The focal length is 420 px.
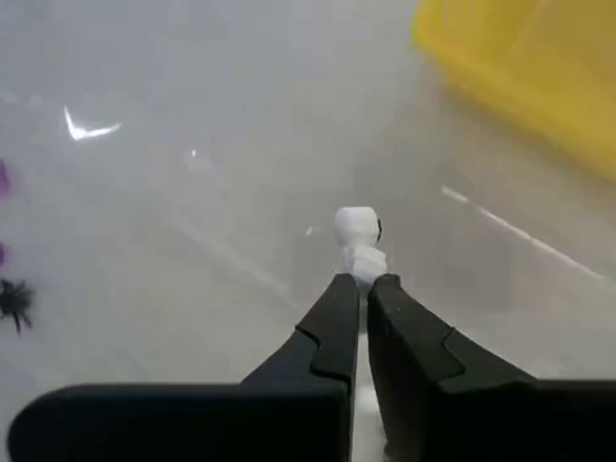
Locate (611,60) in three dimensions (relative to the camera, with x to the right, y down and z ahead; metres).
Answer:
(0.132, -0.074, 0.173)

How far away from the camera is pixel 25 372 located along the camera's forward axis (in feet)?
0.770

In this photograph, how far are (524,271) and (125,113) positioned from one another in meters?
0.210

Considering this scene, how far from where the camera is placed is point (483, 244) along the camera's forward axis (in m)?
0.187

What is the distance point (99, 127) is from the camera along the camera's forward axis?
223mm

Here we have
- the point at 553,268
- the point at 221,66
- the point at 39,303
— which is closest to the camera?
the point at 553,268

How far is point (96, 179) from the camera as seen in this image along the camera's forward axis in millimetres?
224

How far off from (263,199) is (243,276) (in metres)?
0.039

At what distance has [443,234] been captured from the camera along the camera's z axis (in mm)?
190

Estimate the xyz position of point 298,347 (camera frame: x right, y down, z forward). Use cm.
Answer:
(-0.1, 1.9, 6.9)

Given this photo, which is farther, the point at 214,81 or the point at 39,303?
the point at 39,303

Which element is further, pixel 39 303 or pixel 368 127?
pixel 39 303

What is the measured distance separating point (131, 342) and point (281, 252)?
0.093m

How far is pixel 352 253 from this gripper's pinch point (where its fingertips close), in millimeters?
14

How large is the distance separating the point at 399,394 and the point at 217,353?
0.503 feet

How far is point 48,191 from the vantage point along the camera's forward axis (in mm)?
229

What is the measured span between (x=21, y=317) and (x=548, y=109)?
28.6 centimetres

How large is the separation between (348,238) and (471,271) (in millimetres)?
97

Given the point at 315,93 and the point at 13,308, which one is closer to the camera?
the point at 315,93

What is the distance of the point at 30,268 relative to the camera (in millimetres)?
232

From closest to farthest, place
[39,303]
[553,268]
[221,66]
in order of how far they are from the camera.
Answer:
[553,268] < [221,66] < [39,303]

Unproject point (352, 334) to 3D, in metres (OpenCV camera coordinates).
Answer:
(0.008, 0.018, 0.073)

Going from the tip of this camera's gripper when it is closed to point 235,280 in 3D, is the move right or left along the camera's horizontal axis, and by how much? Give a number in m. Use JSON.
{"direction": "left", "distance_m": 0.052}

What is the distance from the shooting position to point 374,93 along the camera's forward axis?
19.5 centimetres

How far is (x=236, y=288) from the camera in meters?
0.210

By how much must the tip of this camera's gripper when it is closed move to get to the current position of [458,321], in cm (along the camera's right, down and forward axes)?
(5.3, 2.3, 8.1)

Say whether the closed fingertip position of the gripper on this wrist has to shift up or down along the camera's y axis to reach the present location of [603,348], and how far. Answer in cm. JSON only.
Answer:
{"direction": "down", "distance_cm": 3.4}
